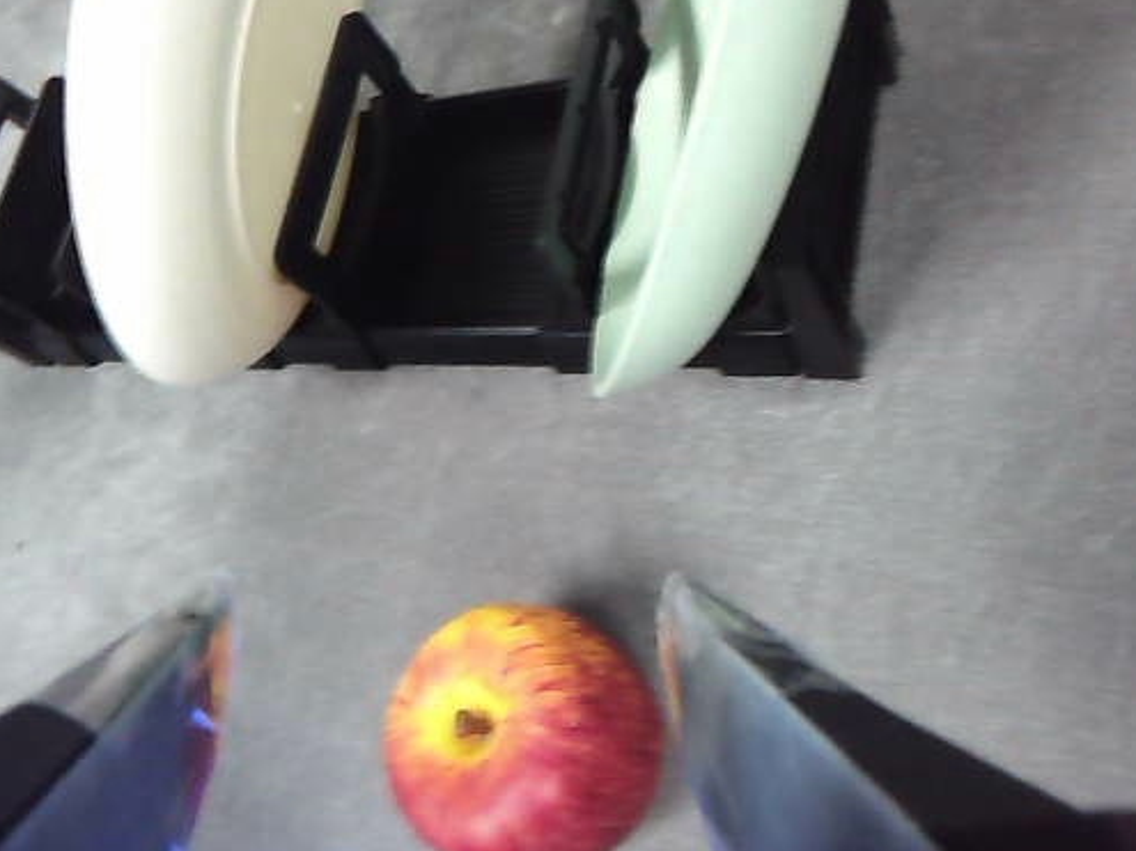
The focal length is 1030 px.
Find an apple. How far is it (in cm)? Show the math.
Position in the image: (522, 737)
Edges: (407, 672), (643, 814)
Size in the image = √((643 − 407)² + (814 − 672)²) = 275 px
Real size ≈ 7.2 cm
Distance from the camera = focal length × real size ÷ size in the image = 1030 × 7.2 ÷ 275 = 27.0 cm
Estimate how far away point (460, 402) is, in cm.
38.5
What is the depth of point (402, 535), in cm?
37.6
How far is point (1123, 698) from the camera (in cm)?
25.4
